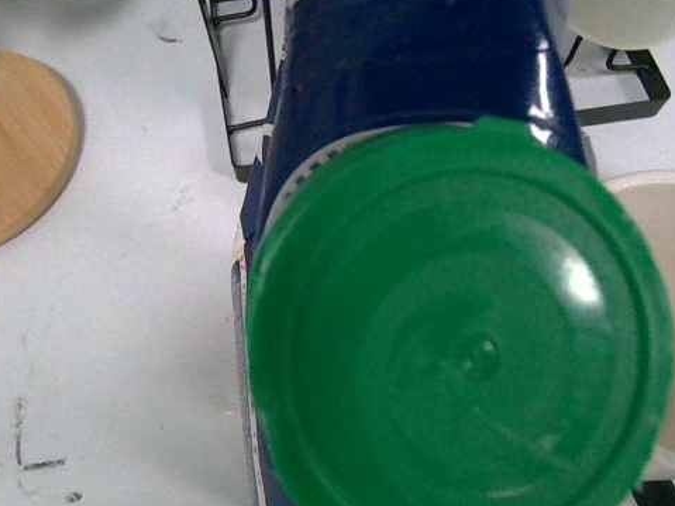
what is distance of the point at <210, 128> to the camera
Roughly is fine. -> Around 294 mm
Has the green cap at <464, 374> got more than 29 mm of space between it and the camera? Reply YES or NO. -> YES
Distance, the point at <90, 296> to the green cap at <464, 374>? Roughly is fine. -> Around 233 mm
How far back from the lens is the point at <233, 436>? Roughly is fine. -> Around 224 mm
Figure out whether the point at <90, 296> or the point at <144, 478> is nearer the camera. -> The point at <144, 478>
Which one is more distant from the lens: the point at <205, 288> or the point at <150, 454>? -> The point at <205, 288>
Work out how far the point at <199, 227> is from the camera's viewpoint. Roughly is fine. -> Around 268 mm
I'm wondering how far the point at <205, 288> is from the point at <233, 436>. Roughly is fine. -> Around 68 mm
